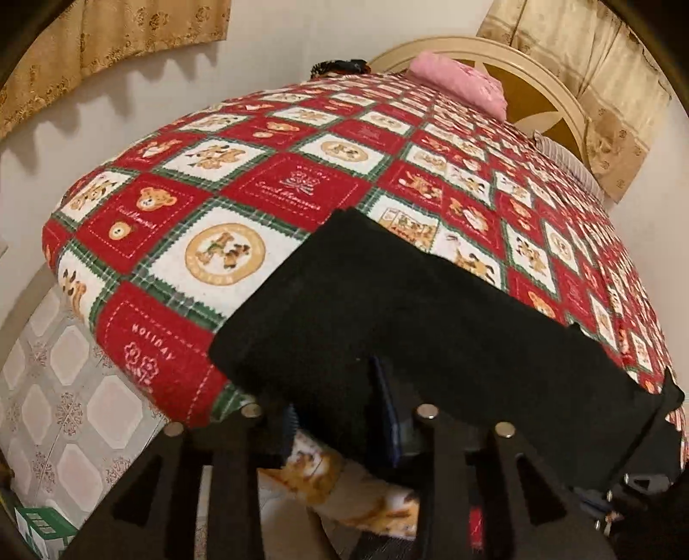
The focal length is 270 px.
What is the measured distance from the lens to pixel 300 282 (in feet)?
0.459

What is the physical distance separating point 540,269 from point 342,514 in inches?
12.21

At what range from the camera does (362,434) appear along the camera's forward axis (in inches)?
4.09

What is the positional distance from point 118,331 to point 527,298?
326 mm

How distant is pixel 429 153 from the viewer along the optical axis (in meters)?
0.345

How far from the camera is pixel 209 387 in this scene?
117mm

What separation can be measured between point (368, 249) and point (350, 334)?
0.054 m

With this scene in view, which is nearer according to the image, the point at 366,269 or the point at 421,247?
the point at 366,269

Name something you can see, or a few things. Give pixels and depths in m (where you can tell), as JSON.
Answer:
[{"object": "pink pillow", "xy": [456, 82], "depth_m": 0.916}, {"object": "black pants", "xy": [387, 301], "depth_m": 0.139}, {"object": "red holiday quilt", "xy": [275, 181], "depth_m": 0.210}, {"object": "cream headboard", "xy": [542, 86]}]

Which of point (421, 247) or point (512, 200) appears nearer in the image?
point (421, 247)

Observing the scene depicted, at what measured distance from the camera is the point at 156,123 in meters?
0.781

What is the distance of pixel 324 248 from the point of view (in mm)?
152

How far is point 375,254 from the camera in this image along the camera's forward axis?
0.152 m

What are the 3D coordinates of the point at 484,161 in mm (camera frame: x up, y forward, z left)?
(251, 400, -281)

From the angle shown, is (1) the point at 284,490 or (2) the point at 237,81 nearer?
(1) the point at 284,490

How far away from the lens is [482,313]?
5.89 inches

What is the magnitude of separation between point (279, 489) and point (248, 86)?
68.59 inches

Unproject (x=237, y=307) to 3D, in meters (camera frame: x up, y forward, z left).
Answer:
(-0.008, 0.142, 0.056)
